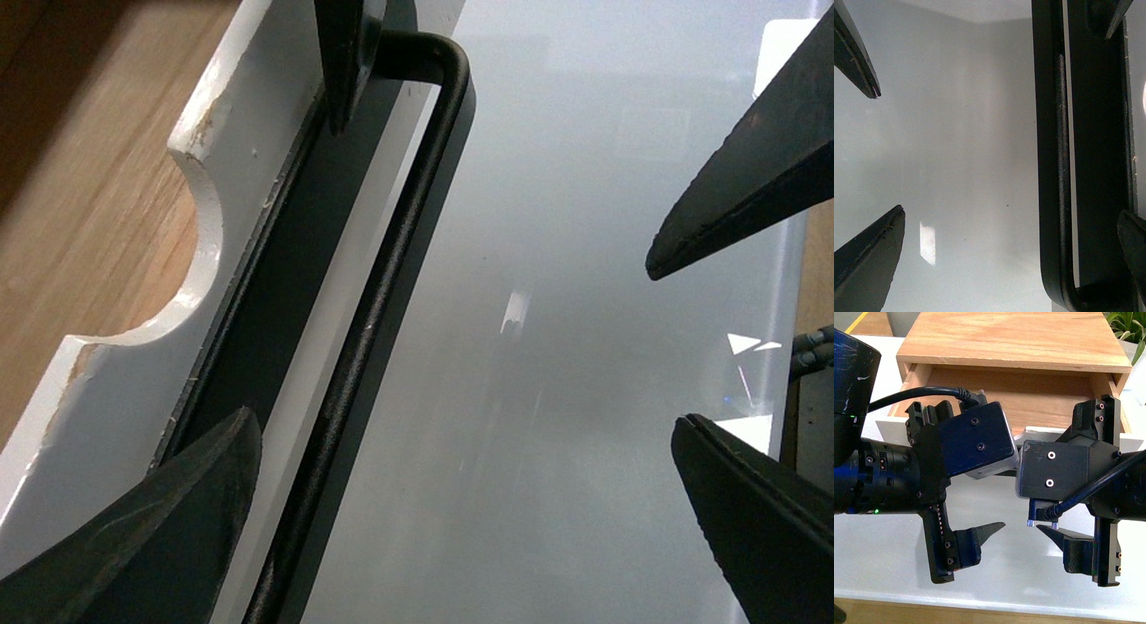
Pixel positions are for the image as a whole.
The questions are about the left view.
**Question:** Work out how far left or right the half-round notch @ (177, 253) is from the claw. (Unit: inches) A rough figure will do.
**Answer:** Roughly 4 inches to the left.

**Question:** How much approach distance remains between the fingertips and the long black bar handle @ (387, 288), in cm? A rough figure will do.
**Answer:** 2 centimetres from the fingertips.

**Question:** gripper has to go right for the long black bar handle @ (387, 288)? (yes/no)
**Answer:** No

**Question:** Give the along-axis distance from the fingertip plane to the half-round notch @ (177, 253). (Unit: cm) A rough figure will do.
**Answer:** About 9 centimetres along the axis.

